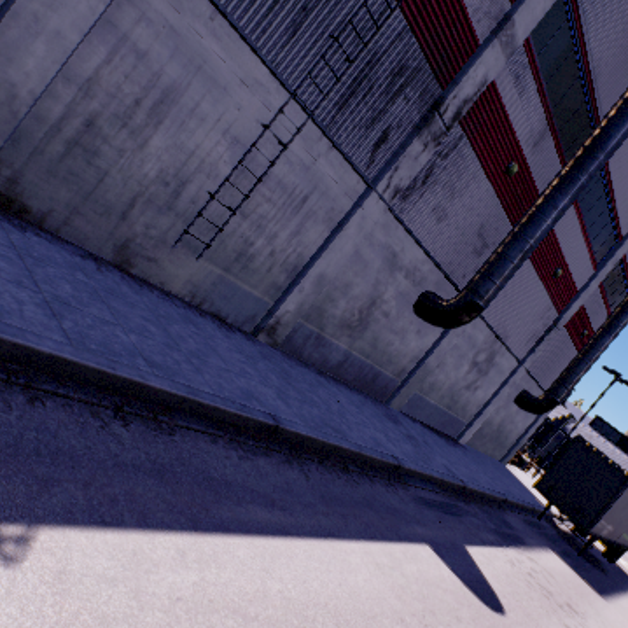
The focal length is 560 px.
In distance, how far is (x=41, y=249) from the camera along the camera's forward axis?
933 centimetres

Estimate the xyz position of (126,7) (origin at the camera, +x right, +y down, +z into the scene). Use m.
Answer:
(-2.90, -4.81, 9.39)

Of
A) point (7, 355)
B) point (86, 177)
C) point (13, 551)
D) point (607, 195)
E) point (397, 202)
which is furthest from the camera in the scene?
point (607, 195)

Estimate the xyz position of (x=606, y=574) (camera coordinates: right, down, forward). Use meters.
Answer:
(13.42, 11.98, 24.00)

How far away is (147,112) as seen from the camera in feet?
34.2

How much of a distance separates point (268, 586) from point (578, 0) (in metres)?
16.9

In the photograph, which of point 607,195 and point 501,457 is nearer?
point 607,195

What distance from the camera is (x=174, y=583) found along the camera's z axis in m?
4.79

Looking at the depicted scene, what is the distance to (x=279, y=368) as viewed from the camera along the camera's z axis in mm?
13562

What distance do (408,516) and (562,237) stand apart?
1571cm

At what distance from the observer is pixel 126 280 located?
36.6 ft

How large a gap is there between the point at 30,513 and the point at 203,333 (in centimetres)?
725

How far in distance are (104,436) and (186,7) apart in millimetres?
7421

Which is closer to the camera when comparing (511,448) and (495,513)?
(495,513)

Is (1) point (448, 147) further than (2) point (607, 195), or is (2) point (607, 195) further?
(2) point (607, 195)

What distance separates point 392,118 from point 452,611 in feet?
35.4

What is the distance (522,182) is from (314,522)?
14703mm

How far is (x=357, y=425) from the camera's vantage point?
13943 mm

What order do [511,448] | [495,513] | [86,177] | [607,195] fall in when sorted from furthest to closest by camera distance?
[511,448] > [607,195] > [495,513] > [86,177]

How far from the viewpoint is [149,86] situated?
1021cm

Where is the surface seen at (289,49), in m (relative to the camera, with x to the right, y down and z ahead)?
(-0.42, -5.14, 11.29)

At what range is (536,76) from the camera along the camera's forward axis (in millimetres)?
15936

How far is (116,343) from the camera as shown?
7.92 metres
